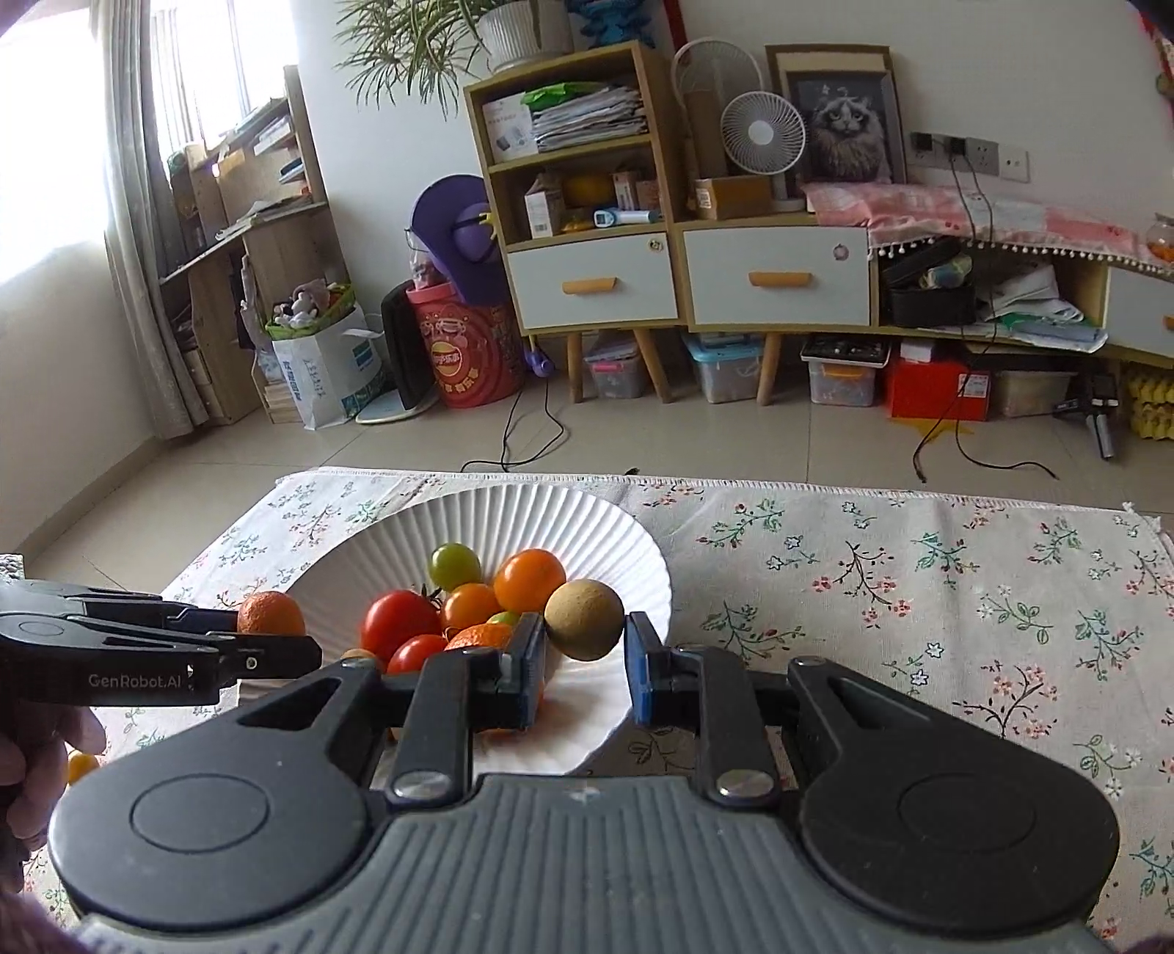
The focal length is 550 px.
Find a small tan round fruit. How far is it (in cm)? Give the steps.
Position in the image: (585, 621)
Endpoints: (567, 656), (601, 582)
Apparent size = sqrt((601 - 567)^2 + (656 - 582)^2) = 81 px
Physical size ≈ 2.1 cm
Depth = focal length * physical size / apparent size = 550 * 2.1 / 81 = 14.3 cm
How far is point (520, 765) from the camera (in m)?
0.171
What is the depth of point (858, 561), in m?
0.263
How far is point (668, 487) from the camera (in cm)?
34.5
